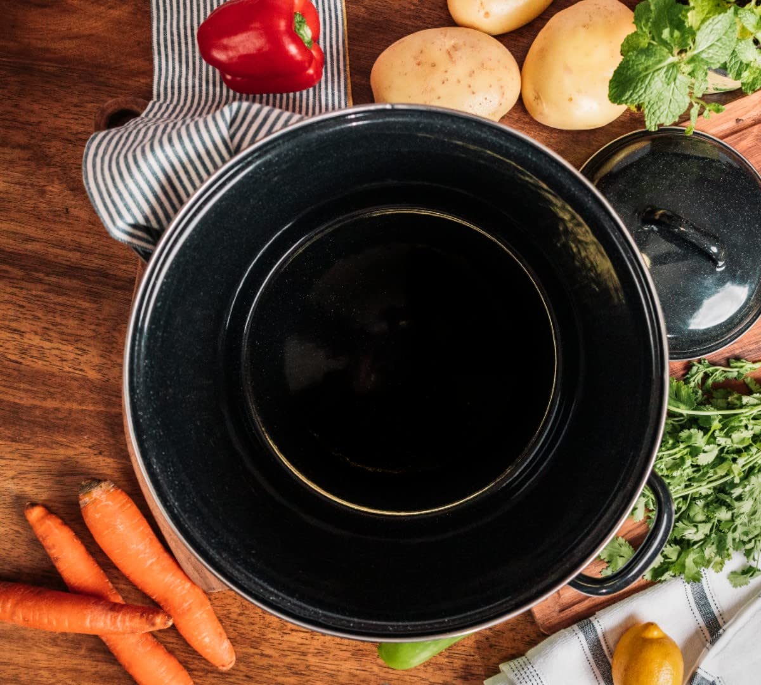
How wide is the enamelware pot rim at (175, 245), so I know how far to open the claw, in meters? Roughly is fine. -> 0.30 meters.
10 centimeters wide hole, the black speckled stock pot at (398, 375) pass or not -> No.
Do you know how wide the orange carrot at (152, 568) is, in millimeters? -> 33 millimeters.
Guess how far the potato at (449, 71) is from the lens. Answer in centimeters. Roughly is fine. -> 62 centimeters.
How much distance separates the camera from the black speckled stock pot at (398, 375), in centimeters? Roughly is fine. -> 64 centimeters.
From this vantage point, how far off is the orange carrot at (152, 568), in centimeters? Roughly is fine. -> 70 centimeters.
